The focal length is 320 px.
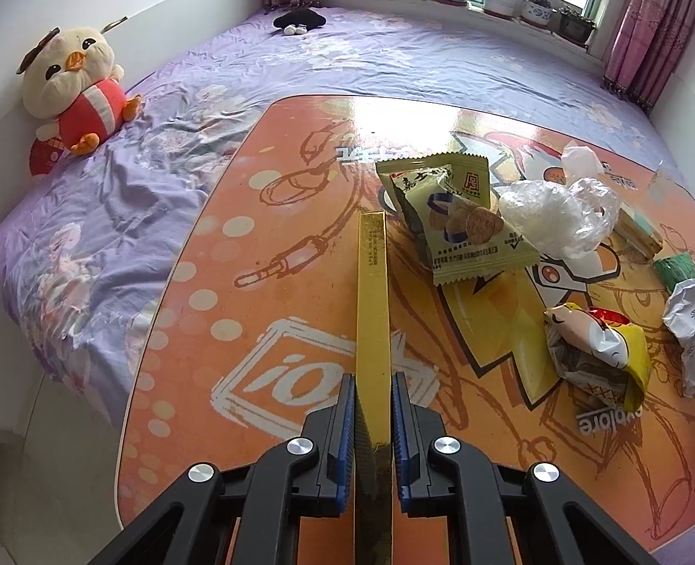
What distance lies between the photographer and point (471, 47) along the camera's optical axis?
1.035 m

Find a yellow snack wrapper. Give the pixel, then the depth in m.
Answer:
(595, 353), 0.110 m

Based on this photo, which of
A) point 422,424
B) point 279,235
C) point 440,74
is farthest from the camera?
point 440,74

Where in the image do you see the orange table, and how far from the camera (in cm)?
(282,252), 17.5 cm

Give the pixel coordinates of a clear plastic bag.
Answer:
(554, 211)

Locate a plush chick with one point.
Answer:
[77,90]

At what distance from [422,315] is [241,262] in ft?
0.332

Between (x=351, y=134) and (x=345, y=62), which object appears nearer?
(x=351, y=134)

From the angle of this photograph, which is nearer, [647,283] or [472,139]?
[647,283]

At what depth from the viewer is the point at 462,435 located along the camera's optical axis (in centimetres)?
12.0

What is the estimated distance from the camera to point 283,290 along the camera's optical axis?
0.162 meters

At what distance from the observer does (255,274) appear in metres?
0.168

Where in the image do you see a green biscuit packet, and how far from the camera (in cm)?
(459, 221), 13.6 cm

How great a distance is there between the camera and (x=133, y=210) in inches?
21.66

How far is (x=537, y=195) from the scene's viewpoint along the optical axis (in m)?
0.154

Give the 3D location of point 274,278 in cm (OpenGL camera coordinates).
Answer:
(-3.8, 0.2, -16.6)

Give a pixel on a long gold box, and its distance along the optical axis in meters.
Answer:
(372, 295), 0.134 meters

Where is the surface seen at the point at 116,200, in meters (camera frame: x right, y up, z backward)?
(-0.519, 0.191, -0.567)

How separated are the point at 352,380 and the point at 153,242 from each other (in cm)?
53.2

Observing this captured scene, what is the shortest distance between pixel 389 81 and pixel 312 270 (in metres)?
0.884

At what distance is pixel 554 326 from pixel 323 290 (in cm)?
11.7

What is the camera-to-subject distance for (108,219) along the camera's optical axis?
545 mm

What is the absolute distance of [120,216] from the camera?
54.5 cm
